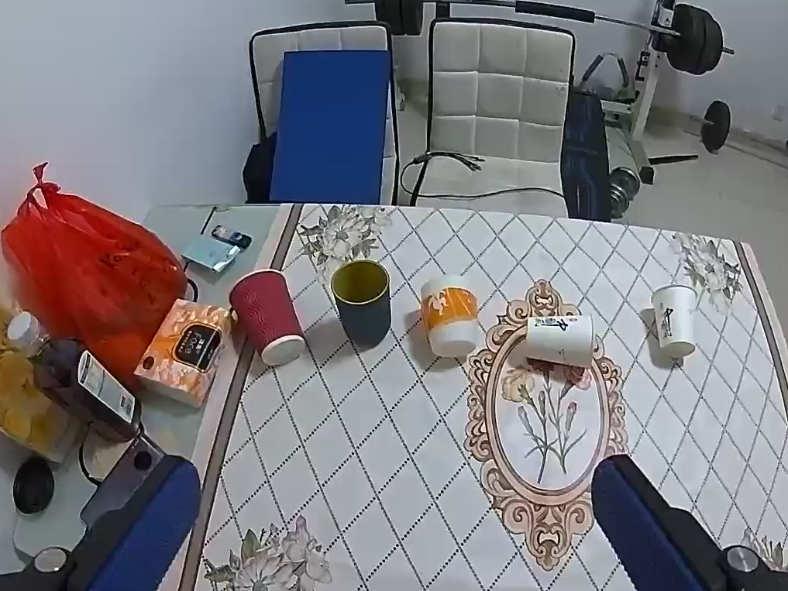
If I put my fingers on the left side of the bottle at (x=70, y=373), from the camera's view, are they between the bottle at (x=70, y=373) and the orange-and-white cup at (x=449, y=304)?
no
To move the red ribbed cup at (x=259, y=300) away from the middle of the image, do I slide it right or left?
left
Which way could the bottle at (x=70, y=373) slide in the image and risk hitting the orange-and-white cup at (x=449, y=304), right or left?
right
